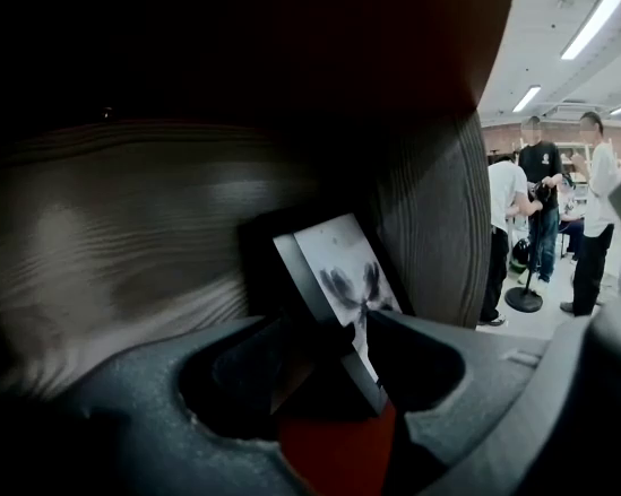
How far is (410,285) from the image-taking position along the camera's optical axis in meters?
0.153

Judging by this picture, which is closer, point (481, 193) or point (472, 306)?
point (481, 193)

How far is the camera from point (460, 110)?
0.073 meters

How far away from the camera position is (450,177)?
3.97 inches

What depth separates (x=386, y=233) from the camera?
15.3 cm

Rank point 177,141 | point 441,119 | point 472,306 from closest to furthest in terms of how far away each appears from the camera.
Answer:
1. point 177,141
2. point 441,119
3. point 472,306

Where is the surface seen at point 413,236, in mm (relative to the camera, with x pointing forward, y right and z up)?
(137, 92, 9)

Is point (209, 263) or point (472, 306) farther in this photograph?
point (472, 306)

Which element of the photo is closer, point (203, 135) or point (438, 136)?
point (203, 135)

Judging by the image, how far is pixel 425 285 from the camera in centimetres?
14.3

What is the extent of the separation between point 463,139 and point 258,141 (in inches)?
5.90

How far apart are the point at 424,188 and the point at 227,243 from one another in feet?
0.486

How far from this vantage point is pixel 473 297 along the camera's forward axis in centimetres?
11.6

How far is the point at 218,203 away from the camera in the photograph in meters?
0.082

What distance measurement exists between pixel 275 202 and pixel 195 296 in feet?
0.238

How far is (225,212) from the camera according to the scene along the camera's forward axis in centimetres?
8.5

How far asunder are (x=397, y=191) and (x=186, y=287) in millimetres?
162

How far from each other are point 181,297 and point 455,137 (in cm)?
20.0

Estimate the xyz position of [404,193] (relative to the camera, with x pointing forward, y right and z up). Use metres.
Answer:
(0.129, 0.081, 0.046)

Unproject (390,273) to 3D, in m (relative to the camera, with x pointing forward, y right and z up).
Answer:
(0.153, 0.076, -0.026)

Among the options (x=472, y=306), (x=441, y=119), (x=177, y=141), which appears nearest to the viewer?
(x=177, y=141)

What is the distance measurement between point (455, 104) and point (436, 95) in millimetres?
24

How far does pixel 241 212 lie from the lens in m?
0.091
